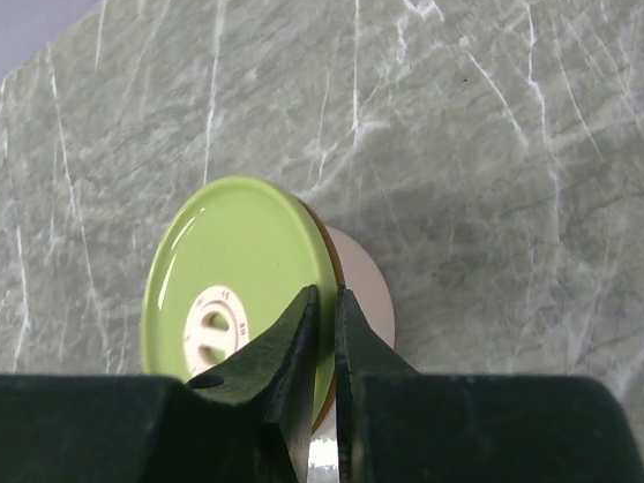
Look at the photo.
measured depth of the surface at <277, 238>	16.7 cm
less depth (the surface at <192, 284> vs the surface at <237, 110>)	The surface at <192, 284>
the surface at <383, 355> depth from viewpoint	8.8 cm
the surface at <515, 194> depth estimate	20.7 cm
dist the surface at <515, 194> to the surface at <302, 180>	12.2 cm
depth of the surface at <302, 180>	27.4 cm
